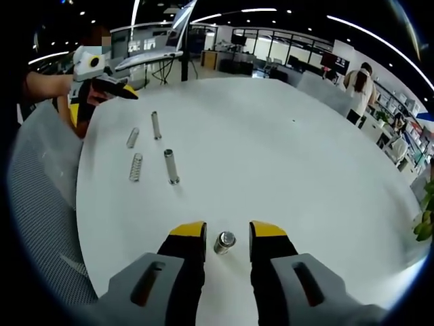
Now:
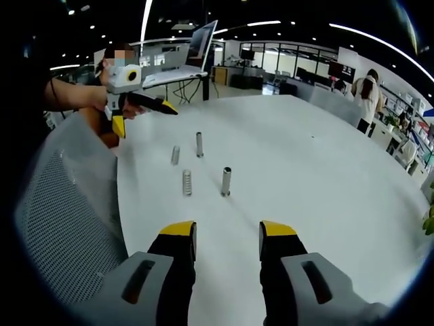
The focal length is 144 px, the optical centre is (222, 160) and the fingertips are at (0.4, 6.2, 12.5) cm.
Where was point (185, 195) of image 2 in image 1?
[133, 182]
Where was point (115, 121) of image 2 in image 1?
[71, 109]
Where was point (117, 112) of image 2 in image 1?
[76, 100]
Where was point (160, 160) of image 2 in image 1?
[117, 144]
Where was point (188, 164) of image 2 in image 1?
[144, 147]
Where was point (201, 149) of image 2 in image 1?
[158, 130]
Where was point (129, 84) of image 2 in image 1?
[92, 70]
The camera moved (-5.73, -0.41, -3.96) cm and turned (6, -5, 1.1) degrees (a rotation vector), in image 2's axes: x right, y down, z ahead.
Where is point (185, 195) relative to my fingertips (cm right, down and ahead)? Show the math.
In image 1: (133, 182)
Lens distortion: too large to triangulate
Depth: about 23.8 cm
Right of the camera: about -6.4 cm
Down from the camera: about 6.1 cm
Offset = (right, down, depth) - fingertips = (-6.4, 6.1, 23.8) - (0.4, 6.2, 12.5) = (-6.8, -0.1, 11.3) cm
Between the fingers? no
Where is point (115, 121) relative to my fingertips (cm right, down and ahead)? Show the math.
In image 1: (71, 109)
Lens distortion: too large to triangulate
Depth: about 18.9 cm
Right of the camera: about -18.3 cm
Down from the camera: about -6.8 cm
Offset = (right, down, depth) - fingertips = (-18.3, -6.8, 18.9) - (0.4, 6.2, 12.5) = (-18.7, -13.0, 6.4) cm
Between the fingers? no
